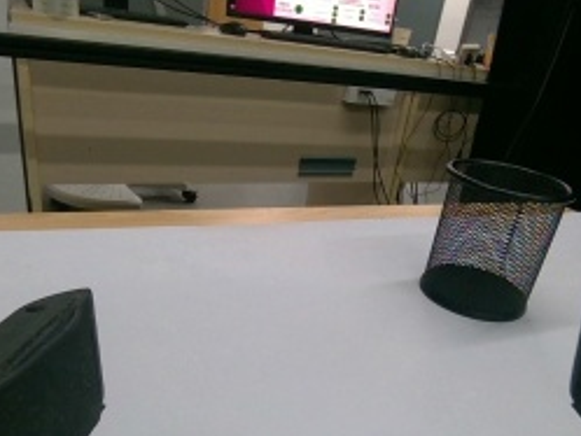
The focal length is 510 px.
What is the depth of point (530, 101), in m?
1.454
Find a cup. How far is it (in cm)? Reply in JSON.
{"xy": [505, 204], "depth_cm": 33.2}
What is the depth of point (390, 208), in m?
0.644
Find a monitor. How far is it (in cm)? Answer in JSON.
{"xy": [365, 24], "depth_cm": 181.0}
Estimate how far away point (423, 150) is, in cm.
179.9
